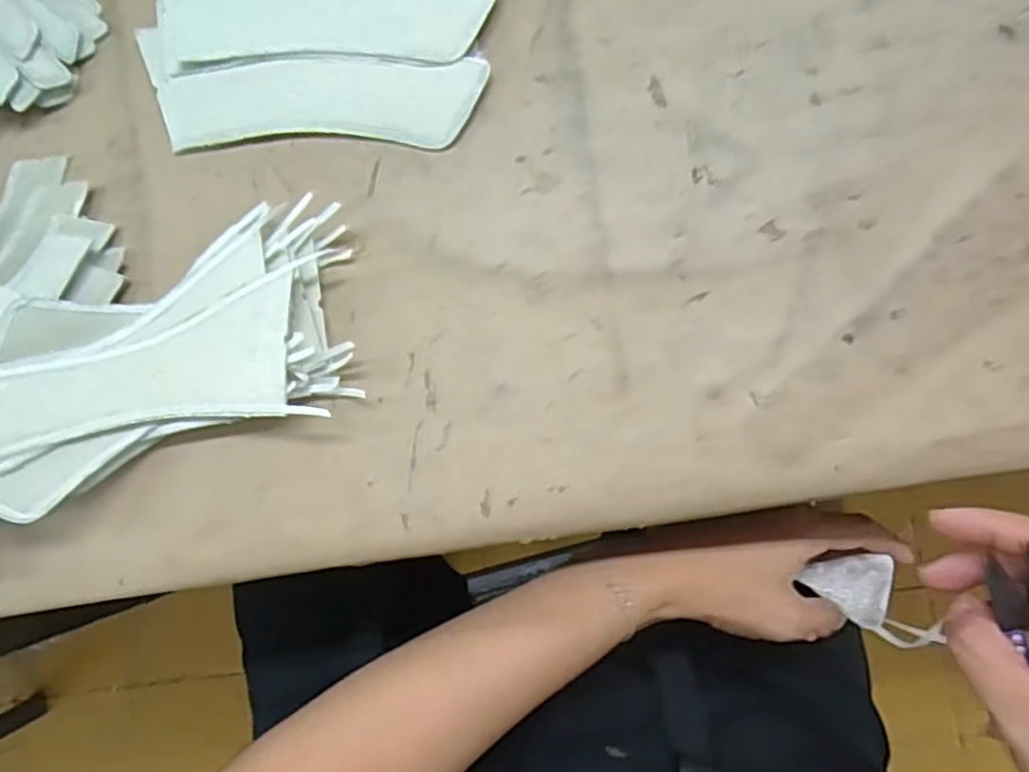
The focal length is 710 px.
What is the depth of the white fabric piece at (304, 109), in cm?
33.8
